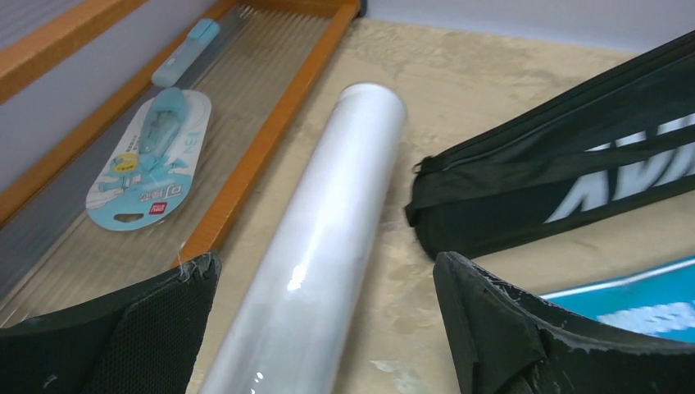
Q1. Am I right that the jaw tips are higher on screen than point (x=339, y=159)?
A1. no

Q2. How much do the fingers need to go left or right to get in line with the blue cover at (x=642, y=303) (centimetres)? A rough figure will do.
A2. right 19 cm

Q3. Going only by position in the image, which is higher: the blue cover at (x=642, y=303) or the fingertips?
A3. the fingertips

